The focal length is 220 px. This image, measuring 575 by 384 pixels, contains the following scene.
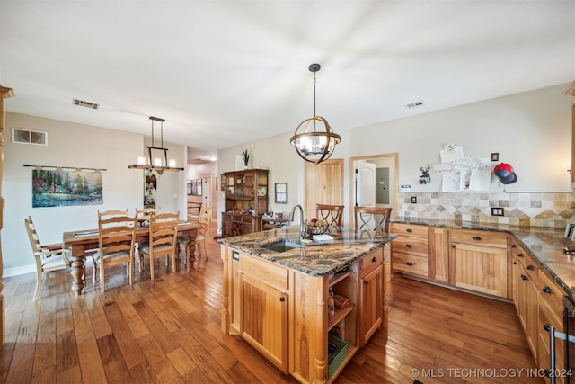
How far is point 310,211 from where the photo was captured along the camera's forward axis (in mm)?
4855

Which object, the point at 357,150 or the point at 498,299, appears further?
the point at 357,150

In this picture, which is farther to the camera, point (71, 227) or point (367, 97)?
point (71, 227)

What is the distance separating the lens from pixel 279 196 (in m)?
5.34

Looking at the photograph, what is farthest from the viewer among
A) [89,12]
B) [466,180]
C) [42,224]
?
[42,224]

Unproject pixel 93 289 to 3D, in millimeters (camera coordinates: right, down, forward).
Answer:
(-2617, 1311, 2930)

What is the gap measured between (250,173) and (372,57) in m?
3.94

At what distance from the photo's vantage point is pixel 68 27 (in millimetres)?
1727

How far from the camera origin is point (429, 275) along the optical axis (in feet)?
9.94

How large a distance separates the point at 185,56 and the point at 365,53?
5.64ft

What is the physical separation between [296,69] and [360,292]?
224 centimetres

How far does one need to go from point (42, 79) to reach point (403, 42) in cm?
393

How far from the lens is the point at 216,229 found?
7500 millimetres

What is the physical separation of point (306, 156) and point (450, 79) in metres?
2.00

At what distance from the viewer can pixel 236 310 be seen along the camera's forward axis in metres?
1.93

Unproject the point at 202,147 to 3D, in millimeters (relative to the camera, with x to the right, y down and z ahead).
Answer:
(-2553, -1324, 6520)

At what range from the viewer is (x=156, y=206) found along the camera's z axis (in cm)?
555

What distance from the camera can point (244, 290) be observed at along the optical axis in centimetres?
178

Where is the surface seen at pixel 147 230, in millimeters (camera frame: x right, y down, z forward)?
(-2173, 601, 3371)

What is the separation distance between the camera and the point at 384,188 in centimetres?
606

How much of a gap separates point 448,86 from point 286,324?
3200 mm

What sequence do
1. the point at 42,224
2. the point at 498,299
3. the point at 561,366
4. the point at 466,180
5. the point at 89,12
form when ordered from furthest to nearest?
the point at 42,224, the point at 466,180, the point at 498,299, the point at 89,12, the point at 561,366

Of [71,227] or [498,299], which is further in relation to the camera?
[71,227]
